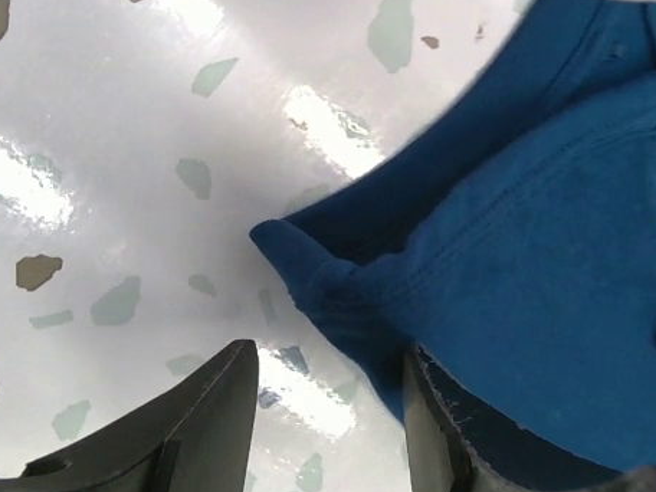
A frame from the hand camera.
Input: Please identify which of point column 75, row 193 and point column 158, row 425 is nearest the camera.
Output: Point column 158, row 425
Input: Tell me how far into the scene point column 0, row 315 sits, measured from the camera. (Unit: mm)
Output: 150 mm
Input: Tell me the distance from the camera to point column 84, row 189. (Unit: mm)
Output: 146 mm
